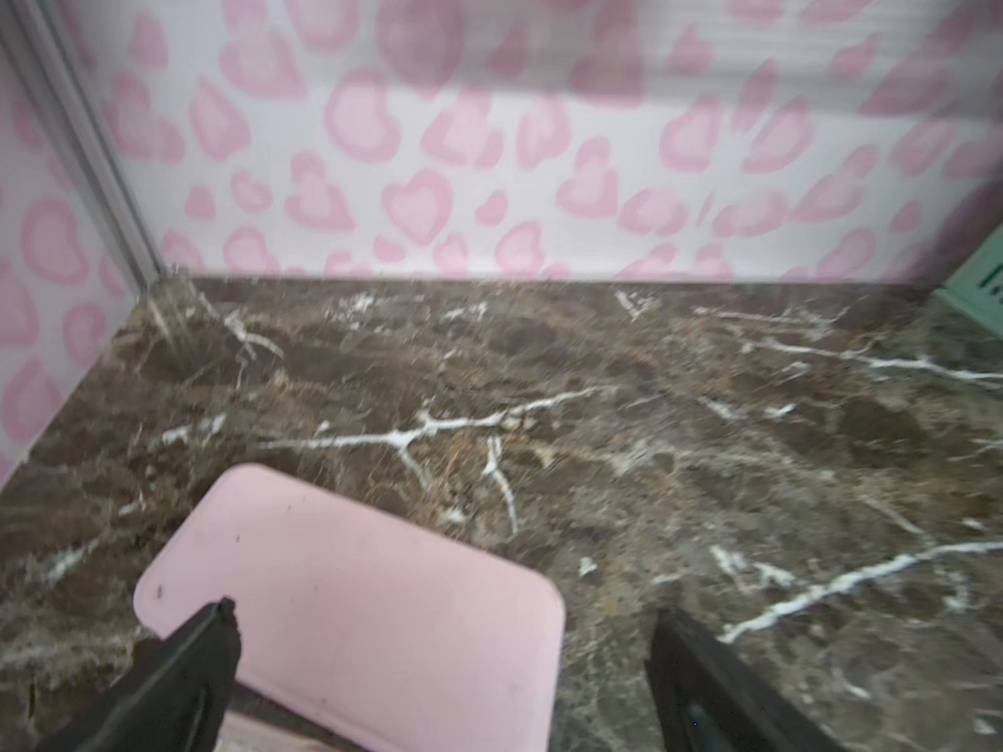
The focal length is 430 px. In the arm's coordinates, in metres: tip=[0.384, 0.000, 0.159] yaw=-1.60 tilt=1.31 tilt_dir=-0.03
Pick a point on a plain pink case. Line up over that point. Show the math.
Plain pink case: at (400, 635)
Spot straight below the gripper: (436, 744)
Error right in the image: about -0.017 m
Error up in the image: about 0.038 m
Image right, in the arm's axes = (cos(yaw), sin(yaw)) = (cos(-1.60), sin(-1.60)) = (-0.029, -1.000)
Image up, in the arm's axes = (-sin(yaw), cos(yaw)) = (1.000, -0.029)
Move = error right * image right + error up * image up = -0.017 * (-0.029, -1.000) + 0.038 * (1.000, -0.029) = (0.038, 0.016) m
Goal = tip + move = (0.384, 0.000) + (0.038, 0.016) = (0.422, 0.016) m
Distance to move = sqrt(0.038^2 + 0.016^2) = 0.041 m
Lined up before the move (within 0.02 m)? 0.041 >= 0.02, so no
